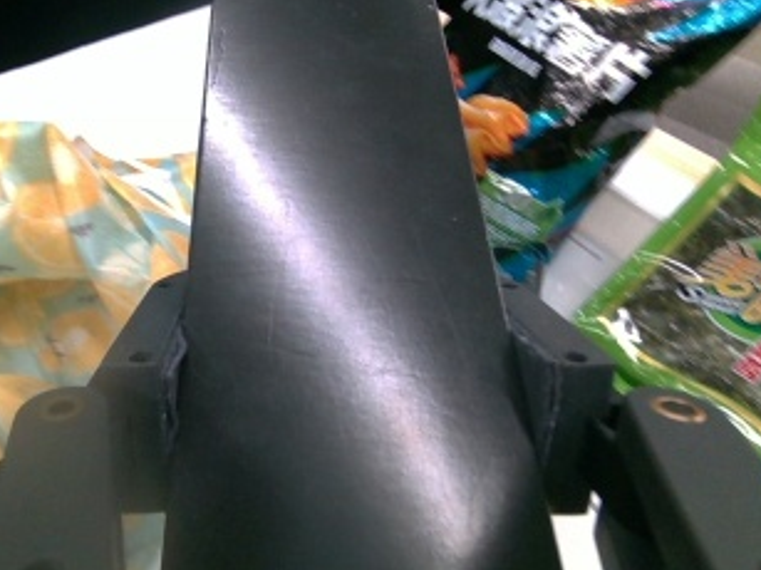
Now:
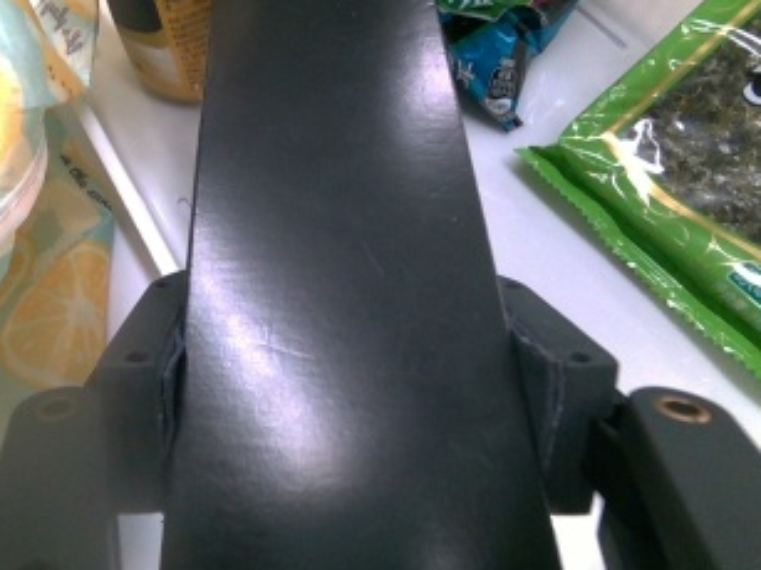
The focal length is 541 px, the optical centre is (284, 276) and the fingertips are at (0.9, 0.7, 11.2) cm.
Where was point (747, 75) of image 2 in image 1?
[677, 285]
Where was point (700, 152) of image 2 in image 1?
[659, 329]
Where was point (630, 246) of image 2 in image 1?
[629, 388]
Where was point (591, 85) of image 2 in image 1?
[585, 285]
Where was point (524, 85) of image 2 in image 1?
[543, 286]
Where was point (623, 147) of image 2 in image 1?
[613, 325]
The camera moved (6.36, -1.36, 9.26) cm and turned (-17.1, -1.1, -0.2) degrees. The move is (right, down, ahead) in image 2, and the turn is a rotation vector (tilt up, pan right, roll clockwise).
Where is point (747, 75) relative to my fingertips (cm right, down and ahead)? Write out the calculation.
Same point in image 1: (677, 285)
Lens distortion: small
Corrected for the turn = (677, 285) rotated by (17.1, 1.1, 0.2) degrees = (710, 120)
Disparity in y = 120 - 75 = 45 px
Pixels from centre = 120 - 276 = -156 px
Depth = (focal length * move down - pixels from centre * move ahead) / disparity = (541 * (-1.36) - (-156) * 9.26) / 45 = (-735.76 - (-1444.56)) / 45 = 708.8 / 45 = 15.8 cm
Right of the camera ≈ 13.7 cm
Down from the camera ≈ -6.0 cm
Offset = (right, down, depth) - fingertips = (13.7, -6.0, 15.8) - (0.9, 0.7, 11.2) = (12.8, -6.7, 4.6) cm
Between the fingers? no
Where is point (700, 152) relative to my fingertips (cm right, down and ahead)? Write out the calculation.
Same point in image 1: (659, 329)
Lens distortion: small, but the parallax is too slight for a reliable depth
Estimated depth ≈ 15.6 cm
Right of the camera = (x - centre x) * depth / focal length = (700 - 284) * 15.6 / 541 = 12.0 cm
Down from the camera = (y - centre y) * depth / focal length = (152 - 276) * 15.6 / 541 = -3.6 cm
Offset = (right, down, depth) - fingertips = (12.0, -3.6, 15.6) - (0.9, 0.7, 11.2) = (11.1, -4.3, 4.4) cm
Between the fingers? no
